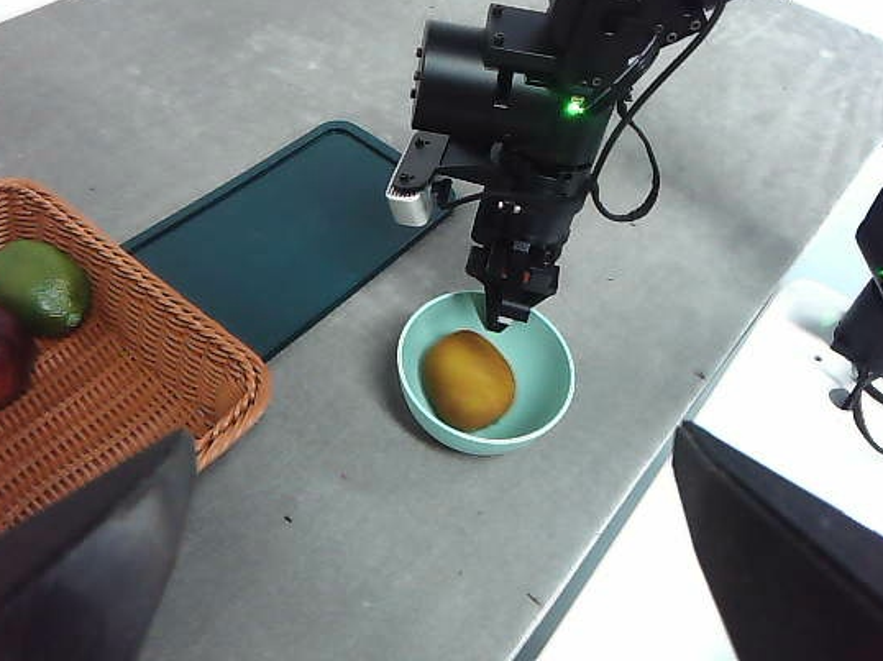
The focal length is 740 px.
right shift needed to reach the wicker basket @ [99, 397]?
No.
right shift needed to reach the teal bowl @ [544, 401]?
Yes.
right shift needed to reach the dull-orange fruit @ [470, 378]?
Yes.
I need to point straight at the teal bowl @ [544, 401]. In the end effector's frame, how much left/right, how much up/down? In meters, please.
0.07 m right; 0.19 m down.
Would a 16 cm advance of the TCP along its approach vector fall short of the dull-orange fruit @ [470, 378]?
Yes.
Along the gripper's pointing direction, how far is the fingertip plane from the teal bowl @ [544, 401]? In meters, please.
0.34 m.
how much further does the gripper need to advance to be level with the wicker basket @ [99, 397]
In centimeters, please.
34 cm.
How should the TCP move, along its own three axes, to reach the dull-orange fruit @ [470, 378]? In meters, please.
0.02 m right; 0.17 m down; 0.34 m forward.
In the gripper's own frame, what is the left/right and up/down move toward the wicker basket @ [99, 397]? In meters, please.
0.23 m left; 0.19 m down.
